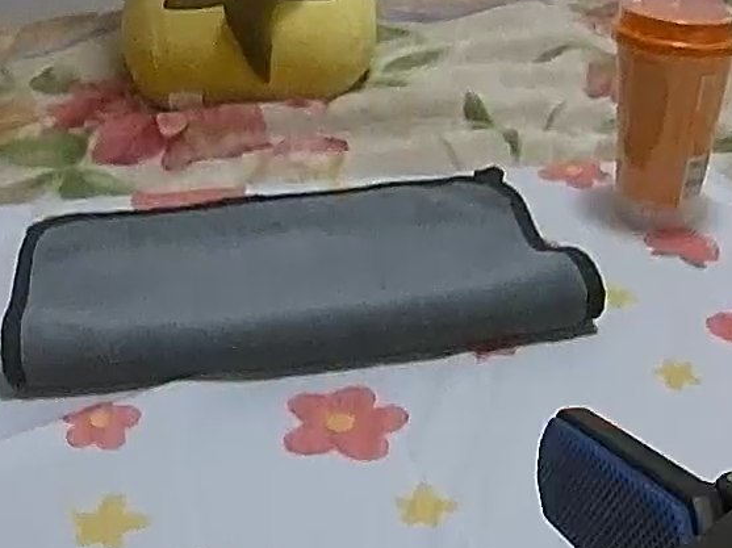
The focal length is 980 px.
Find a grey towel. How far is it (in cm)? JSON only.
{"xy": [255, 288], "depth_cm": 50.1}
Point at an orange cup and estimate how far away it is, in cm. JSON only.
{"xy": [678, 50], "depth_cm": 51.6}
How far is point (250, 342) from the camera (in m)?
0.451
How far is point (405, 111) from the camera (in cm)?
80.6
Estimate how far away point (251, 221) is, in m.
0.588
